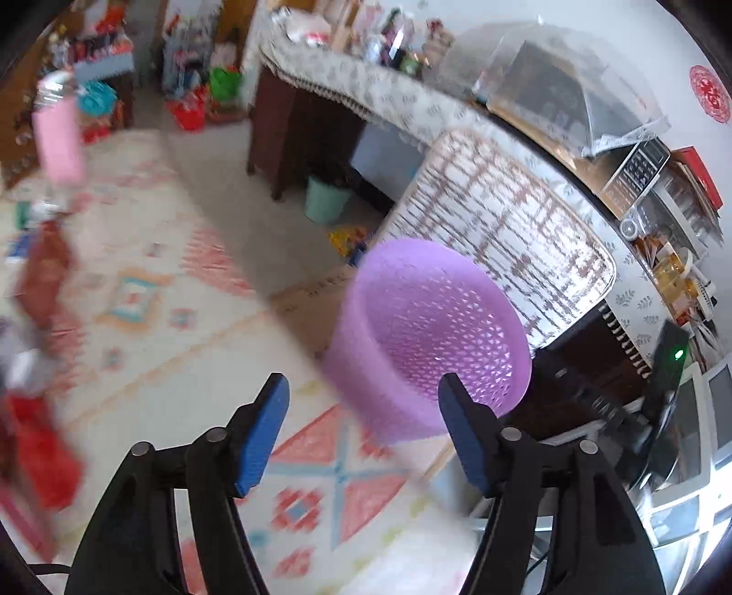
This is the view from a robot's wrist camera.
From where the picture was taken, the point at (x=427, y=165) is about 18.7 in away.
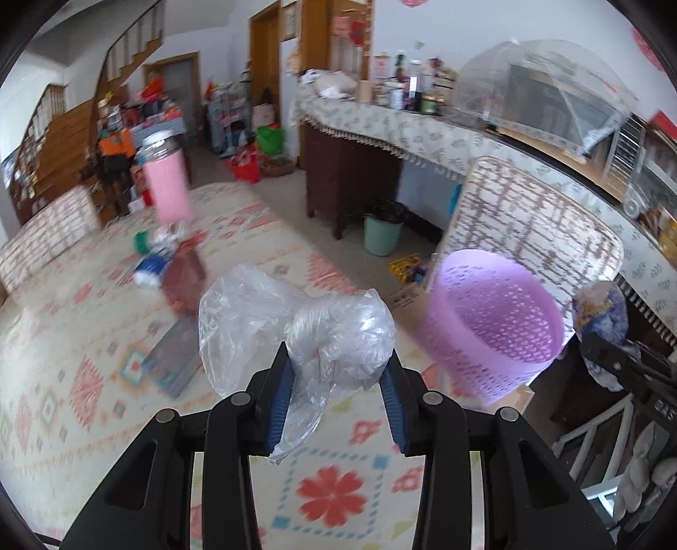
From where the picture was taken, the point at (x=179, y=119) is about 75.6 in away.
